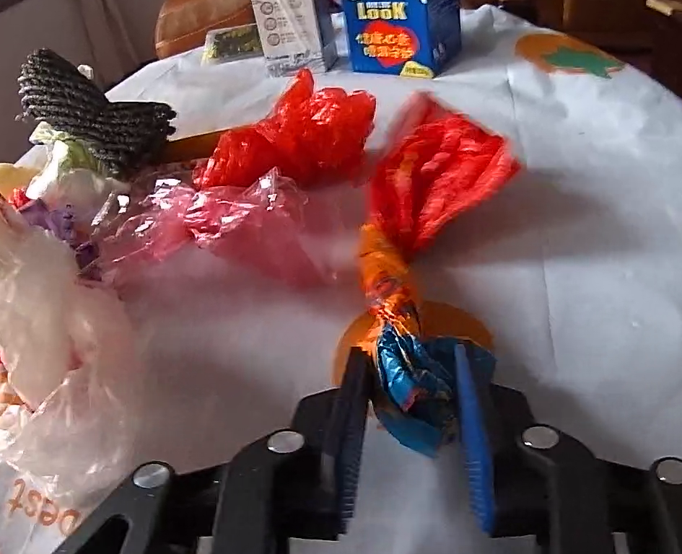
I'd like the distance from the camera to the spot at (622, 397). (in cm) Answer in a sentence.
The distance from the camera to the spot at (622, 397) is 11.0 centimeters.

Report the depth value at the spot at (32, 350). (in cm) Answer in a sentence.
The range from the camera to the spot at (32, 350) is 11.7 centimeters.

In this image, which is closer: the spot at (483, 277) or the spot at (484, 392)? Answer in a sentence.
Of the two, the spot at (483, 277) and the spot at (484, 392), the one nearest the camera is the spot at (484, 392).

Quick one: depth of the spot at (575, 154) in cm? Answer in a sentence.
Looking through the camera, the spot at (575, 154) is about 19.7 centimeters away.

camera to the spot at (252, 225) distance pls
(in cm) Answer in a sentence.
From the lens, the spot at (252, 225) is about 15.3 centimeters away.

